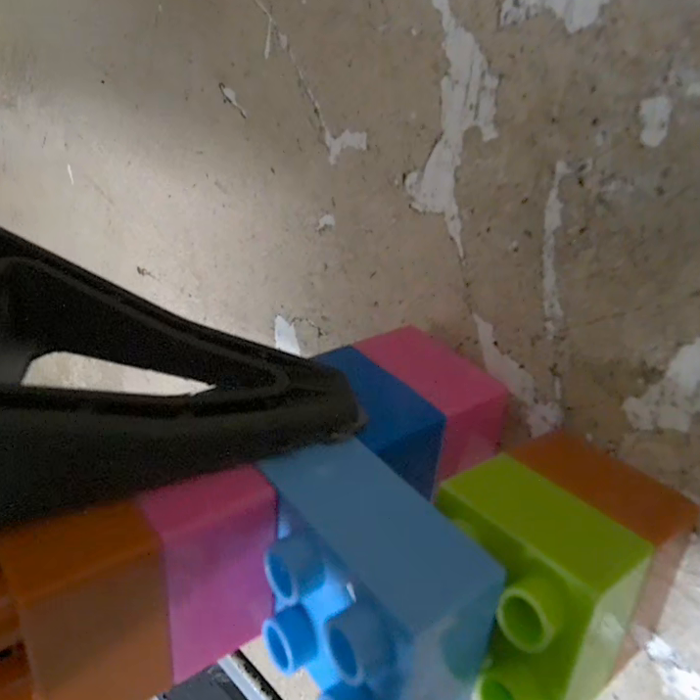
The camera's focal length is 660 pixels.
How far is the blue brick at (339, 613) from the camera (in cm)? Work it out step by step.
Real size ≈ 3.4 cm
Edge pixels: (288, 671), (433, 507)
Size in the image = √((433 − 288)² + (671 − 507)²) = 219 px
Distance from the camera = focal length × real size ÷ size in the image = 660 × 3.4 ÷ 219 = 10.2 cm
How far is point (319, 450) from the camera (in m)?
0.12
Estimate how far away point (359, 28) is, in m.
0.16
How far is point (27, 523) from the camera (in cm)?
9.8
